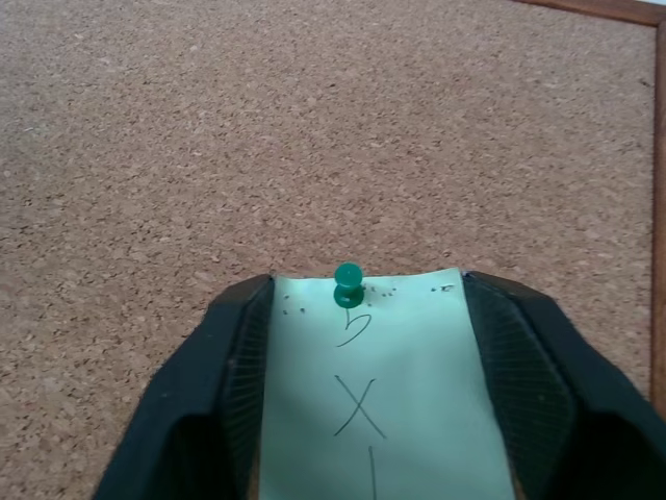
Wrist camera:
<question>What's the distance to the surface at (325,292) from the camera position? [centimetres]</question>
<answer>about 10.8 centimetres</answer>
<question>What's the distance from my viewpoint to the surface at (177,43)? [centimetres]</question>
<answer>about 17.7 centimetres</answer>
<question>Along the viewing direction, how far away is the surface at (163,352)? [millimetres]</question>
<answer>about 100 millimetres</answer>
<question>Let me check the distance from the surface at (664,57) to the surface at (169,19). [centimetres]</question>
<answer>about 21.5 centimetres</answer>
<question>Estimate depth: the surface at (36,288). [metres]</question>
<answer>about 0.110 metres</answer>
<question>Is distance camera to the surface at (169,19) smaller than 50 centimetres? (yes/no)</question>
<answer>yes</answer>
